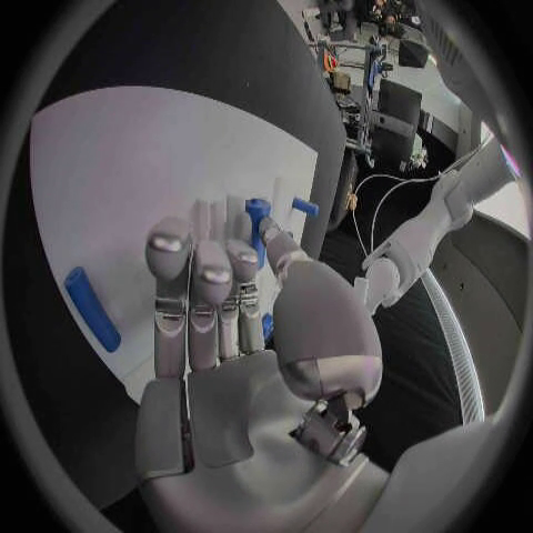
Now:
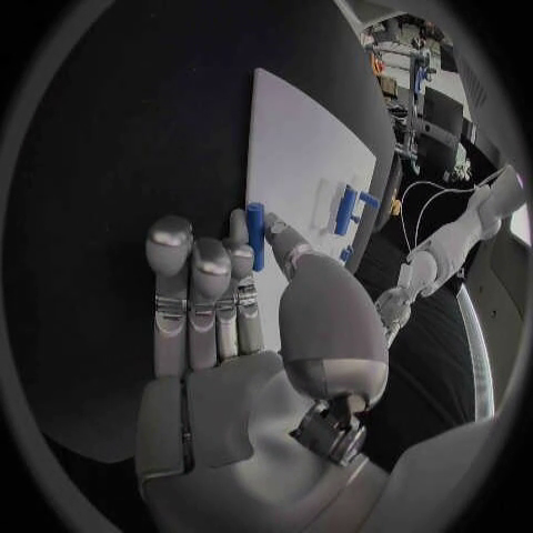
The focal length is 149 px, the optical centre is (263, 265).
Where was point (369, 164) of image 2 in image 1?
[306, 161]
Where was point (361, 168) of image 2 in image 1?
[292, 167]
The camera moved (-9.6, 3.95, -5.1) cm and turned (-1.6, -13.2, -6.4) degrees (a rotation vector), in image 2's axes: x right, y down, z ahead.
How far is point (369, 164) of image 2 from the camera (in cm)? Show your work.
In image 1: (306, 161)
Lens distortion: too large to triangulate
Depth ≈ 27.3 cm
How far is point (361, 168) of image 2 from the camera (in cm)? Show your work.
In image 1: (292, 167)
Lens distortion: too large to triangulate
Depth ≈ 24.7 cm
